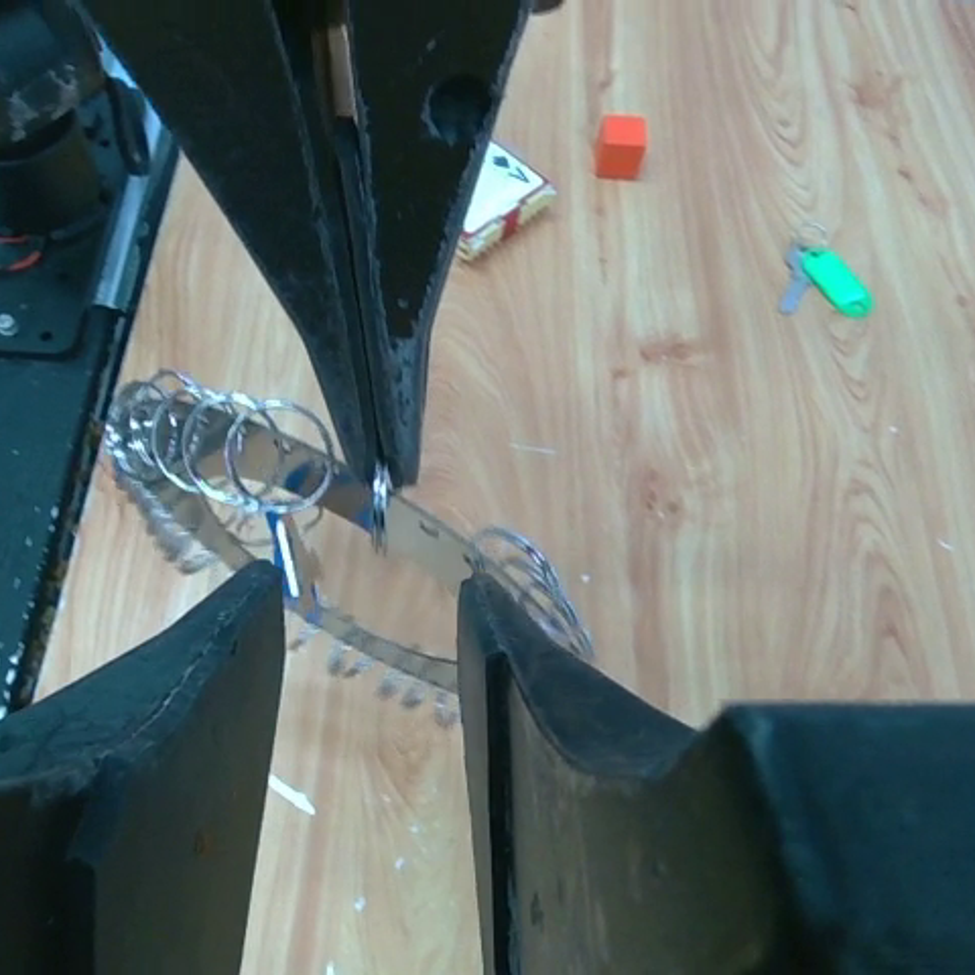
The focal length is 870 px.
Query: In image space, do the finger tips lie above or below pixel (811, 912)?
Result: above
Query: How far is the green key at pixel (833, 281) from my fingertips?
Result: 43.0 centimetres
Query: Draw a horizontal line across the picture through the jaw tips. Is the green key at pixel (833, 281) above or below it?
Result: above
